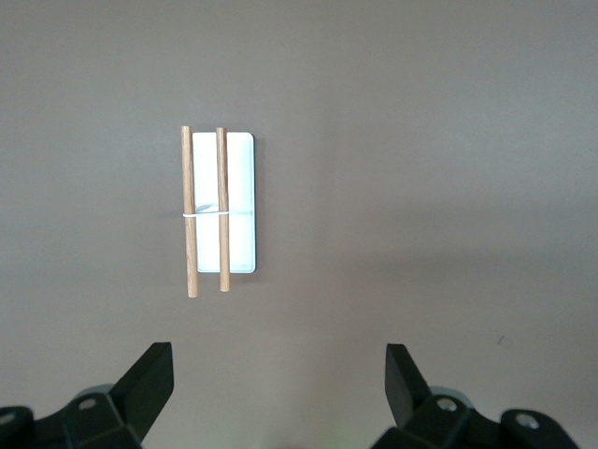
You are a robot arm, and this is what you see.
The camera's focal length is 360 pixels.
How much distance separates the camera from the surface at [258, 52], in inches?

23.3 inches

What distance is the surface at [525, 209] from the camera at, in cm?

61.9 centimeters

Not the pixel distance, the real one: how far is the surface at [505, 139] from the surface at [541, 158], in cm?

6.9 centimeters

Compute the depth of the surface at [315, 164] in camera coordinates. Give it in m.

0.617 meters

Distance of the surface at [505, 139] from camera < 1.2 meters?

yes

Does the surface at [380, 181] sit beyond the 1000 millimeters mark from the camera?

no

